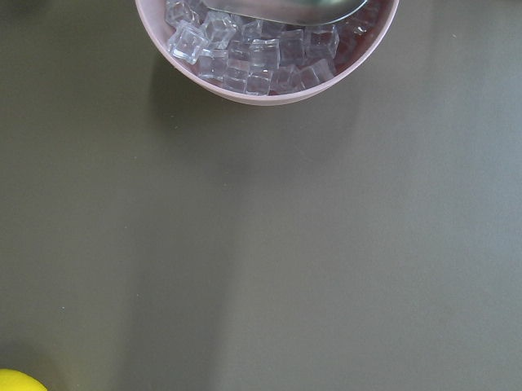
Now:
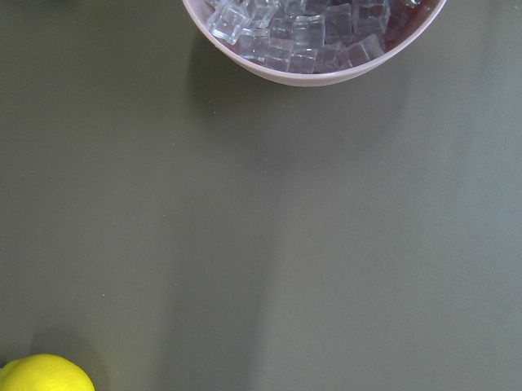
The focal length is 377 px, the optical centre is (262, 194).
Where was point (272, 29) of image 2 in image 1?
[230, 51]
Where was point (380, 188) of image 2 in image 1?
[333, 200]
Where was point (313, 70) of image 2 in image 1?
[269, 90]
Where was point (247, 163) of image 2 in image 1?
[208, 176]
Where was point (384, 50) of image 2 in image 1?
[334, 74]
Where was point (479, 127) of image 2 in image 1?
[422, 144]
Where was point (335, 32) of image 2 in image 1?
[289, 56]
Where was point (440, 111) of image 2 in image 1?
[388, 129]
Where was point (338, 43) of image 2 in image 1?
[292, 66]
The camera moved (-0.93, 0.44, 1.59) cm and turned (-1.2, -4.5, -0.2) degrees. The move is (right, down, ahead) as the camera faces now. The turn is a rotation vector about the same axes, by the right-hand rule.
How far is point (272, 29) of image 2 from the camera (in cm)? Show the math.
Match in image 1: (230, 51)
Lens distortion: small
With the camera's turn undone = (230, 51) rotated by (1.2, 4.5, 0.2) degrees = (260, 42)
Shift in y = 42 − 29 = 13 px
Pixels from centre = 42 − 194 = -152 px
Depth = (focal length × move down − pixels from centre × move ahead) ÷ shift = (377 × 0.44 − (-152) × 1.59) ÷ 13 = (165.88 − (-241.68)) ÷ 13 = 407.56 ÷ 13 = 31.4 cm
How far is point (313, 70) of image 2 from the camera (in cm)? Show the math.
Match in image 1: (269, 90)
Lens distortion: small
With the camera's turn undone = (269, 90) rotated by (1.2, 4.5, 0.2) degrees = (299, 81)
Shift in x = 299 − 313 = -14 px
Pixels from centre = 299 − 262 = 37 px
Depth = (focal length × move right − pixels from centre × move ahead) ÷ shift = (377 × (-0.93) − 37 × 1.59) ÷ (-14) = (-350.61 − 58.83) ÷ (-14) = -409.44 ÷ (-14) = 29.2 cm
